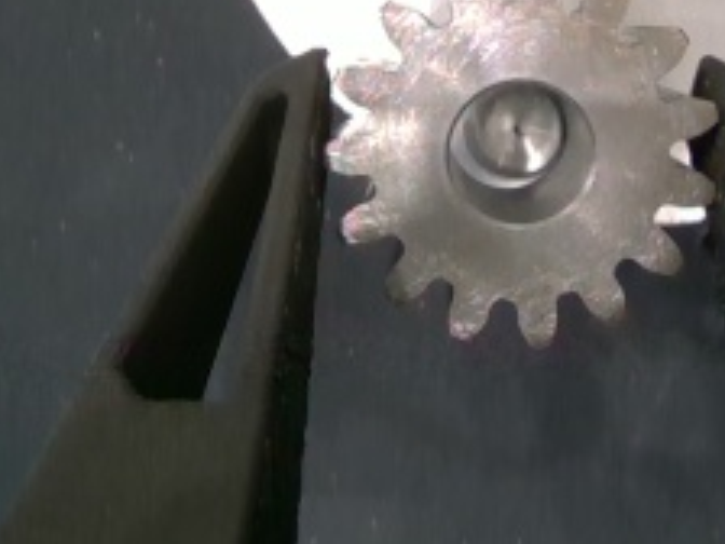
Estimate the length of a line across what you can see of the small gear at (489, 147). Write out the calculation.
Physical size ≈ 3.5 cm
Opposite edges: (335, 141), (671, 156)
Apparent size = √((671 − 335)² + (156 − 141)²) = 336 px
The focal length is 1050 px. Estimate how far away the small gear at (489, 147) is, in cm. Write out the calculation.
Distance from the camera = focal length × physical size / apparent size = 1050 × 3.5 / 336 = 10.9 cm
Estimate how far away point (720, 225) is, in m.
0.113
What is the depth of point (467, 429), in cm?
17.9
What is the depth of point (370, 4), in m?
0.158
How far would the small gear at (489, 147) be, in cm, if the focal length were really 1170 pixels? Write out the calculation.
Distance from the camera = focal length × physical size / apparent size = 1170 × 3.5 / 336 = 12.2 cm
